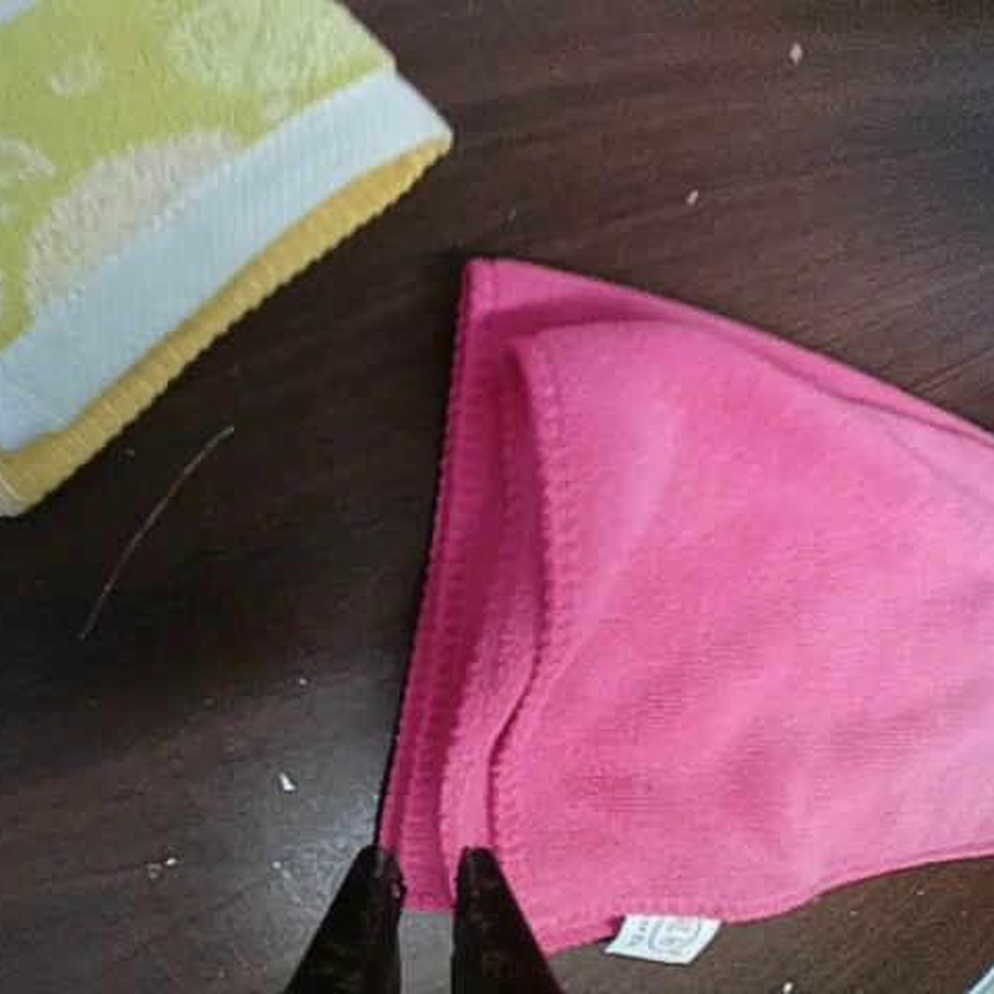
(1) Fingertips to the pink towel seen at x=738, y=657: how far, in centimetres? Just the number.
Solution: 9.6
